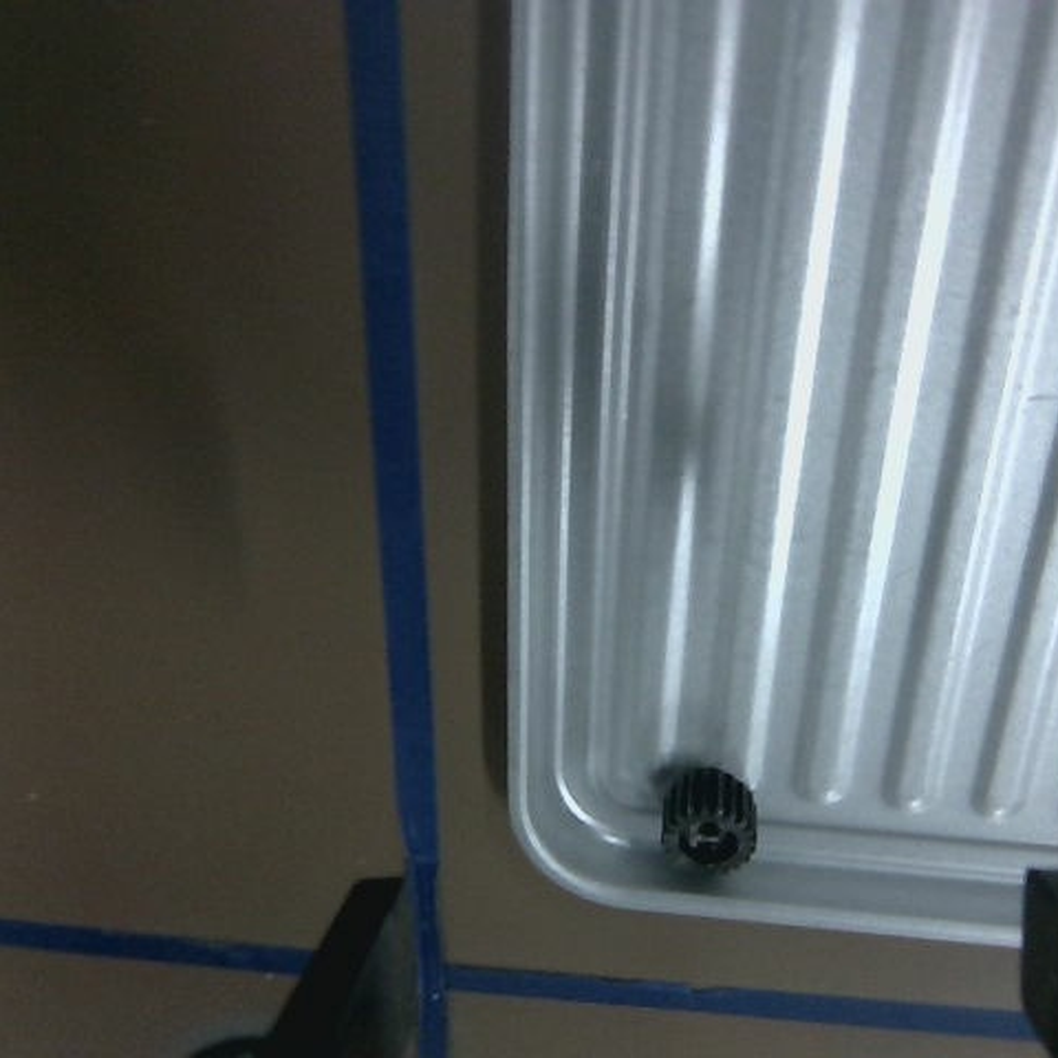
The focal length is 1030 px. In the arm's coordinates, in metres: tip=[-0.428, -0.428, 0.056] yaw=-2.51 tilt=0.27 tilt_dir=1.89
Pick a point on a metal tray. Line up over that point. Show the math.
Metal tray: pixel (922, 325)
Where the gripper would land: (715, 677)
Error right in the image ≈ 0.037 m
Error up in the image ≈ 0.077 m
Image right, in the arm's axes = (cos(yaw), sin(yaw)) = (cos(-2.51), sin(-2.51)) = (-0.807, -0.590)
Image up, in the arm's axes = (-sin(yaw), cos(yaw)) = (0.590, -0.807)
Move = error right × image right + error up × image up = 0.037 × (-0.807, -0.590) + 0.077 × (0.590, -0.807) = (0.016, -0.084) m
New position = tip + move = (-0.428, -0.428) + (0.016, -0.084) = (-0.412, -0.512) m
Length of the move = √(0.016² + (-0.084)²) = 0.086 m
Already lined up (within 0.02 m)? 0.086 ≥ 0.02, so no
